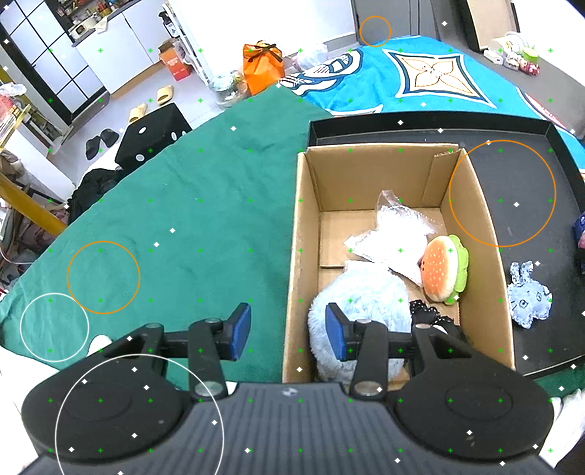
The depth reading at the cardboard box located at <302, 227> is 21.1 cm.
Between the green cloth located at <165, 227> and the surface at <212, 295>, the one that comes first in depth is the surface at <212, 295>.
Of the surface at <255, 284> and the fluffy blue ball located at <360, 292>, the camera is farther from the surface at <255, 284>.
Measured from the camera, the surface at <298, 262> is 19.4 cm away.
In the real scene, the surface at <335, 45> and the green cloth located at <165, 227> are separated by 154.4 cm, point to point.
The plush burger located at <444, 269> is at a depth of 20.3 cm.
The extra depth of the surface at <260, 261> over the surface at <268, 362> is 5.5 cm.
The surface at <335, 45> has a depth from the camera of 128.8 cm.
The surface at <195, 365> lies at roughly 6.9 cm from the camera.
